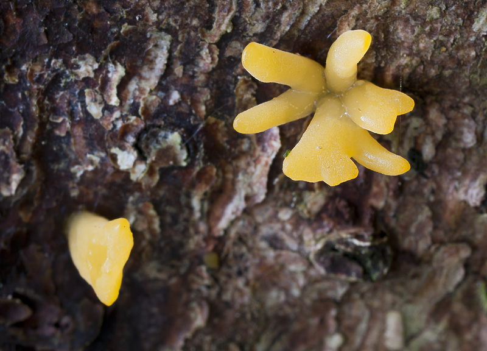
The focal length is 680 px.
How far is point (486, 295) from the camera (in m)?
0.05
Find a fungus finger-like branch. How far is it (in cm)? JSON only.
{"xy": [324, 148], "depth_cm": 4.0}
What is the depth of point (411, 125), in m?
0.05
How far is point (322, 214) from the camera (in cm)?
4.8
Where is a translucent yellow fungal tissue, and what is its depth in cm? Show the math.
Position in the image: (329, 108)
Opposite edges: (244, 50), (408, 169)
Size in pixels = sqrt((408 - 244)^2 + (169 - 50)^2) = 203 px
Real size ≈ 1.2 cm
Depth = focal length * real size / size in pixels = 680 * 1.2 / 203 = 4.0 cm
